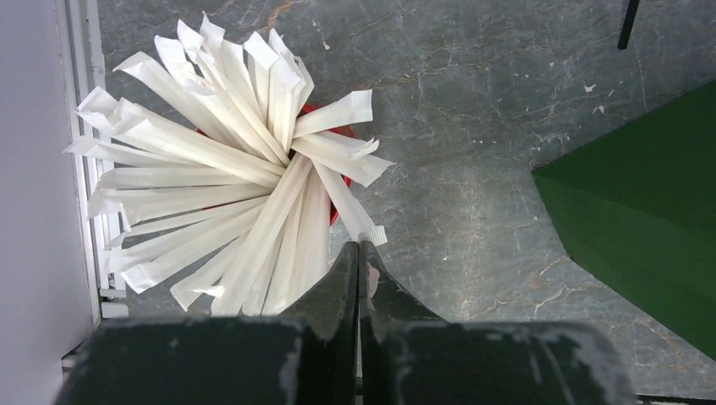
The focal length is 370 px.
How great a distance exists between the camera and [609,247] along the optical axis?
0.933 ft

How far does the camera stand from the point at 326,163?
0.21m

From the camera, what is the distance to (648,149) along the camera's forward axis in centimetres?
28.9

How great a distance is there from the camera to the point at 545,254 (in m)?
0.40

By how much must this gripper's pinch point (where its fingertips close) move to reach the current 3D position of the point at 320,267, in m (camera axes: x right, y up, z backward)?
(-0.024, -0.020, -0.071)

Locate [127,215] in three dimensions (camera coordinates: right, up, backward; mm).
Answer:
(-120, -6, -183)

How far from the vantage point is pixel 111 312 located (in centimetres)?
45.4

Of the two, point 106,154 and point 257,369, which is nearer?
point 257,369

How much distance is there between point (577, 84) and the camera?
0.36 metres

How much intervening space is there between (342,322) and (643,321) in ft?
1.61

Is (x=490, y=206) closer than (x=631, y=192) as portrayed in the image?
No

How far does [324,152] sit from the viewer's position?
21.4 cm

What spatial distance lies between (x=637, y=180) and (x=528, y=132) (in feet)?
0.45

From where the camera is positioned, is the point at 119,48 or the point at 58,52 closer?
the point at 119,48

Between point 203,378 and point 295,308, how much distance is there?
0.05m

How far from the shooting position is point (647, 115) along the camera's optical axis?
364mm

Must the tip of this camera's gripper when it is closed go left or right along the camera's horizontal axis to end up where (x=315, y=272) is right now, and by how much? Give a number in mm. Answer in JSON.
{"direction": "left", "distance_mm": 27}

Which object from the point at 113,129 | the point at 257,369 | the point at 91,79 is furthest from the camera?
the point at 91,79

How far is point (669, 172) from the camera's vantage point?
0.792 feet

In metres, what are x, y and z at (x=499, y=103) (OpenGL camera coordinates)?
(0.138, 0.102, -0.371)

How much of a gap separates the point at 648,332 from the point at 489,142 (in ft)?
0.97

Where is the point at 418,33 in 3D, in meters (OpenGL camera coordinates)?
(0.054, 0.168, -0.359)

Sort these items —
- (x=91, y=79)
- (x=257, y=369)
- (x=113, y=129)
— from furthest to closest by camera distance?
1. (x=91, y=79)
2. (x=113, y=129)
3. (x=257, y=369)

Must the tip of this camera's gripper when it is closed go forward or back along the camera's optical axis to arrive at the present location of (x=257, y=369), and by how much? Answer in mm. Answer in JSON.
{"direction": "back", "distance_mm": 118}

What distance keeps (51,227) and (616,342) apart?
673 mm

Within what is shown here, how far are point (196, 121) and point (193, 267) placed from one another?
0.26 meters

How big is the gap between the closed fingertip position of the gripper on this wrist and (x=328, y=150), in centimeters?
8.2
